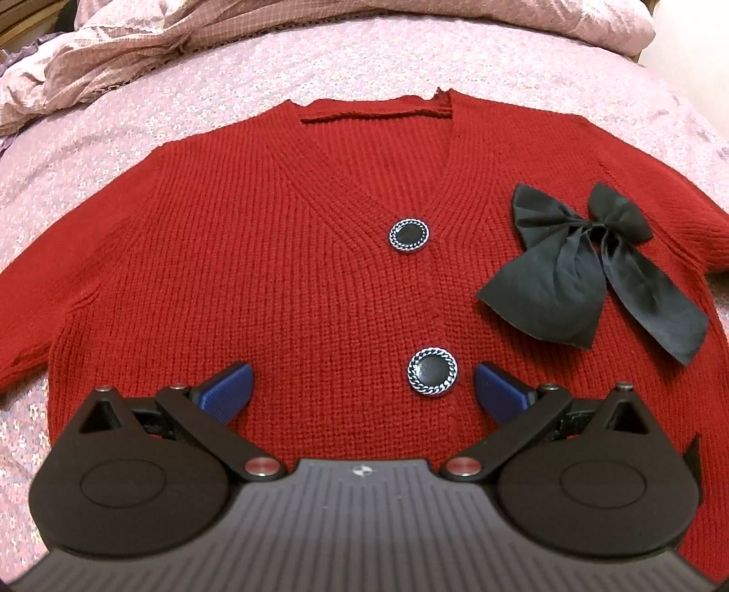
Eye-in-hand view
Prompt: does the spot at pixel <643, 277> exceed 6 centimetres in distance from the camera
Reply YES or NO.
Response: YES.

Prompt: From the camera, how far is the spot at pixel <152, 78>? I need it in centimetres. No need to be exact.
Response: Approx. 39 centimetres.

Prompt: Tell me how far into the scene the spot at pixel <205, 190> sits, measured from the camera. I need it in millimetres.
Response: Approx. 203 millimetres.

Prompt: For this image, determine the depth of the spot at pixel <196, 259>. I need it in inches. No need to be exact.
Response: Approx. 7 inches.

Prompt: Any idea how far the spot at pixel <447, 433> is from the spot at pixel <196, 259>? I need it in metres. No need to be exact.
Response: Approx. 0.15 metres.

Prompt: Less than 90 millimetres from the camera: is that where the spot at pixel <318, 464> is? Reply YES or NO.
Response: YES.

